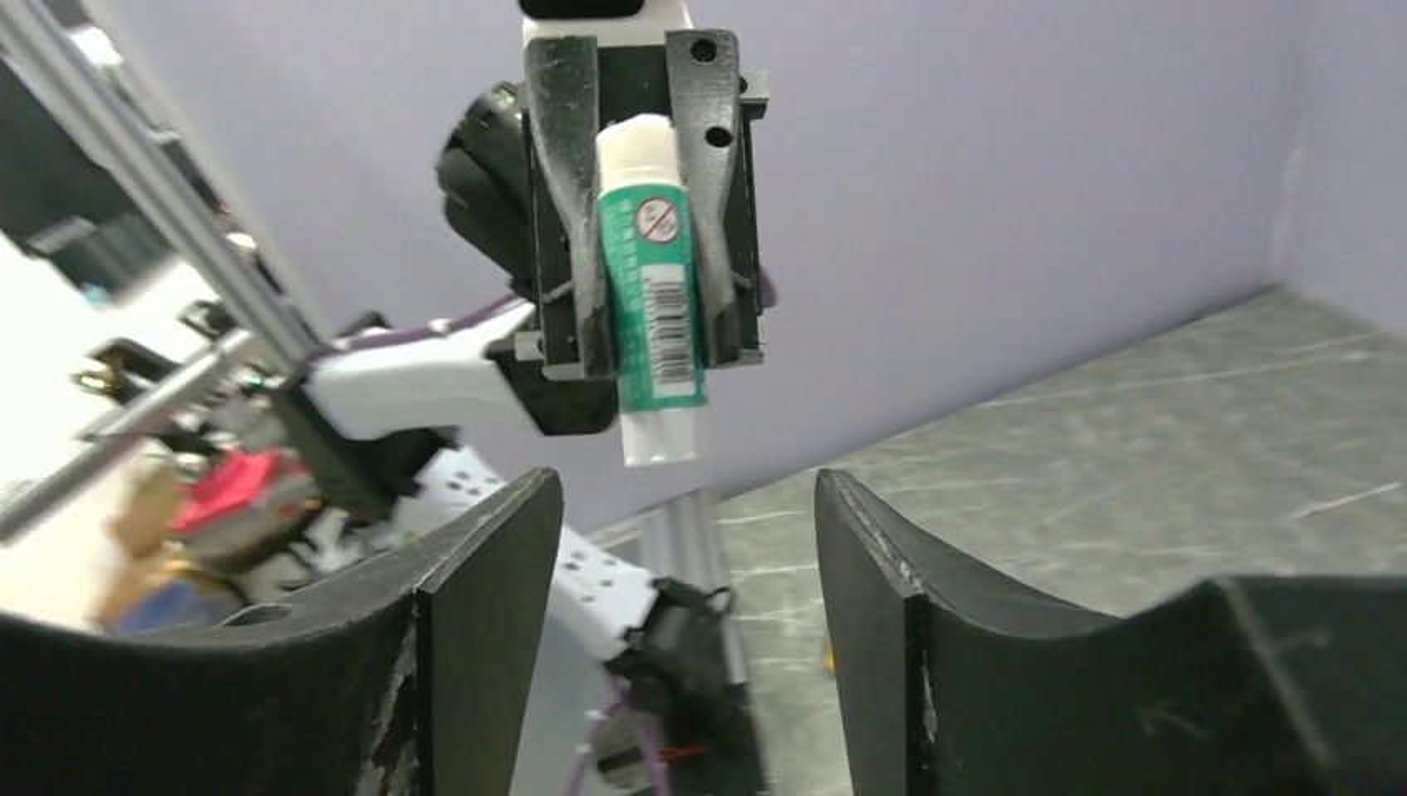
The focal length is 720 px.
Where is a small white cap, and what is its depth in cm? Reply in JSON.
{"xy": [661, 435], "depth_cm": 15.0}
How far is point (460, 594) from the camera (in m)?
0.094
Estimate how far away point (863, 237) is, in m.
0.737
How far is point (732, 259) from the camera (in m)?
0.216
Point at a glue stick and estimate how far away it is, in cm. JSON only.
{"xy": [647, 241], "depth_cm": 15.2}
